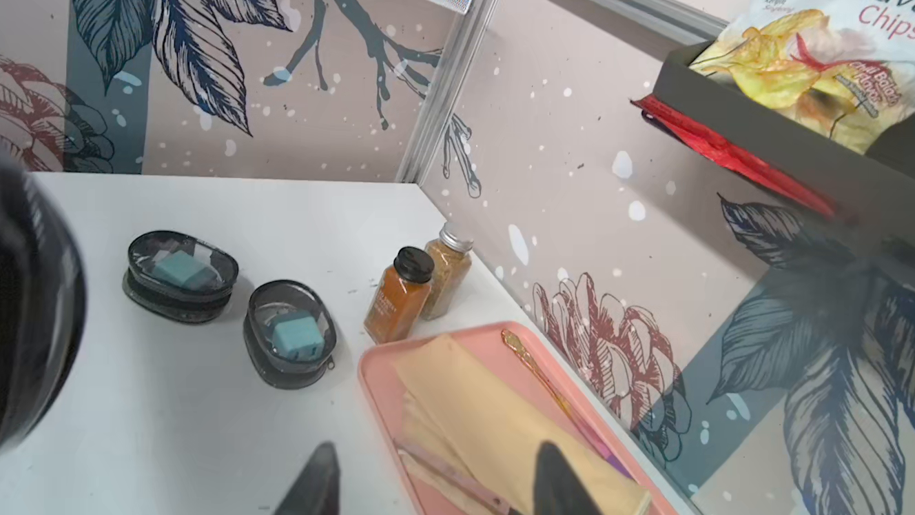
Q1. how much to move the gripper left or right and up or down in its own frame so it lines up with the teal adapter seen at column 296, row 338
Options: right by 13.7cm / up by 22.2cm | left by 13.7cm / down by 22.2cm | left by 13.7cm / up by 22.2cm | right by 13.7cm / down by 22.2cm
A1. left by 13.7cm / down by 22.2cm

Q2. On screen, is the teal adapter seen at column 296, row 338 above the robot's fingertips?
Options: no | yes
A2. yes

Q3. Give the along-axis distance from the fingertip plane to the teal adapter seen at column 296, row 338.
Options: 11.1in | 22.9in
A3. 11.1in

